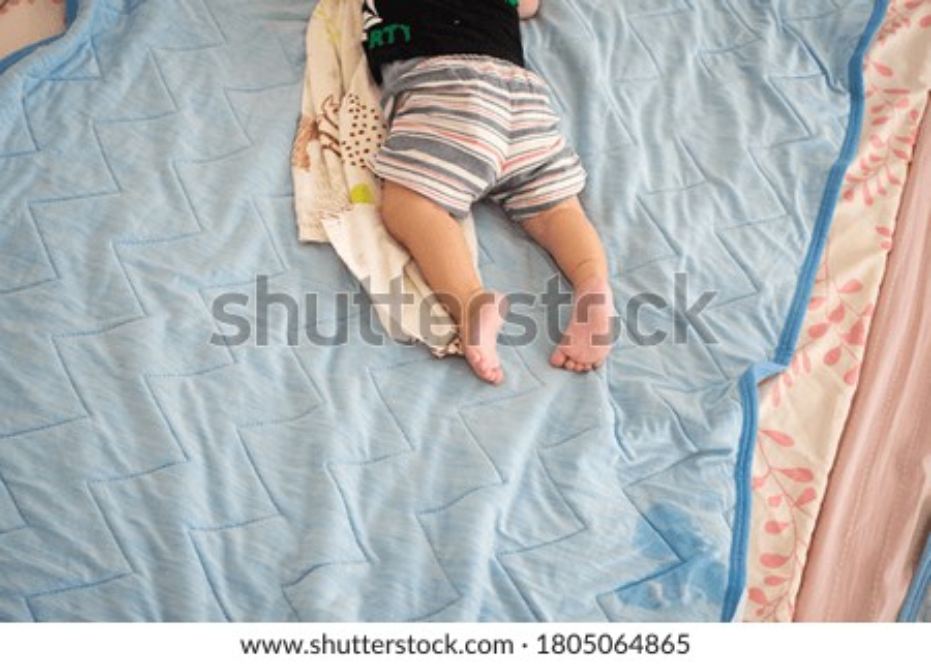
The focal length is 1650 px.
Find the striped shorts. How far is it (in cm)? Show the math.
Pixel: (476, 137)
Opposite edges: (387, 104), (584, 176)
Apparent size = √((584 − 387)² + (176 − 104)²) = 210 px
Actual size ≈ 22.5 cm
Depth = focal length × actual size / apparent size = 1650 × 22.5 / 210 = 176.8 cm
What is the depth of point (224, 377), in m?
1.60
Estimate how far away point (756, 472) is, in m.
1.63
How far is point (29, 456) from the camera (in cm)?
152.1
